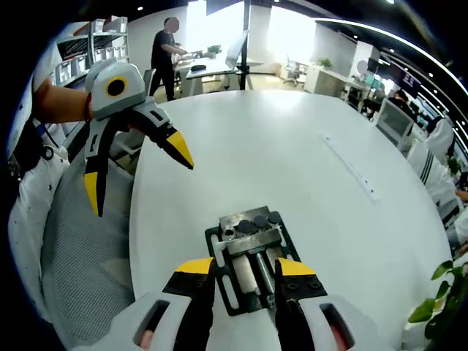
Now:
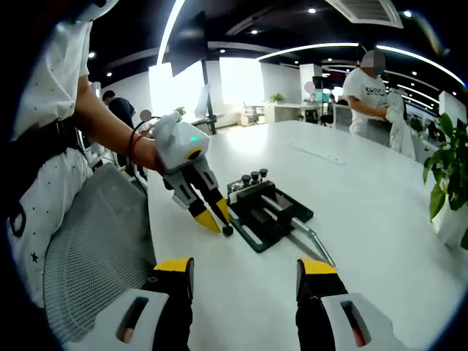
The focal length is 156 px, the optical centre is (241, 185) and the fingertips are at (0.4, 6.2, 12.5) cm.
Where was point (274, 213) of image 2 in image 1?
[260, 286]
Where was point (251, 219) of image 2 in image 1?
[235, 279]
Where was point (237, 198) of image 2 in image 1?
[223, 254]
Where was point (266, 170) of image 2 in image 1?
[278, 216]
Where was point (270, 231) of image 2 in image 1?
[249, 301]
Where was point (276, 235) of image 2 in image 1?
[254, 307]
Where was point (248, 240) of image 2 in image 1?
[225, 297]
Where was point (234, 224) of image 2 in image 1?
[216, 272]
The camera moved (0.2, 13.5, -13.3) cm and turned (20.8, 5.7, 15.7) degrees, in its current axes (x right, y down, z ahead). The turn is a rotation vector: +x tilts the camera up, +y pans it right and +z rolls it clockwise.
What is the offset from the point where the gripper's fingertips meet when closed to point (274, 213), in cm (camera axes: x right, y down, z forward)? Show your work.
Match in image 1: (260, 286)
Lens distortion: too large to triangulate
Depth by eye ≈ 26.3 cm
Right of the camera ≈ 5.8 cm
Down from the camera ≈ 4.8 cm
From the fingertips = (right, down, depth) − fingertips = (5.8, 4.8, 26.3) − (0.4, 6.2, 12.5) = (5.4, -1.4, 13.8) cm
Is that point where the fingertips would close? no
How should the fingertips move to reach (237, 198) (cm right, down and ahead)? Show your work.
Match in image 1: (223, 254)
Lens distortion: small
Without the rotation = (223, 254) rotated by (-20.8, -5.7, -15.7) degrees = (234, 346)
Disparity in y = 346 − 198 = 148 px
Pixels from centre = 346 − 185 = 161 px
Depth = (focal length × move down − pixels from centre × move ahead) / disparity = (156 × 13.5 − 161 × (-13.3)) / 148 = (2106 − (-2141.3)) / 148 = 4247.3 / 148 = 28.7 cm
Right of the camera = (x − centre x) × depth / focal length = (237 − 241) × 28.7 / 156 = -0.7 cm
Down from the camera = (y − centre y) × depth / focal length = (198 − 185) × 28.7 / 156 = 2.4 cm
From the fingertips = (right, down, depth) − fingertips = (-0.7, 2.4, 28.7) − (0.4, 6.2, 12.5) = (-1.1, -3.8, 16.2) cm
Is that point where the fingertips would close? no
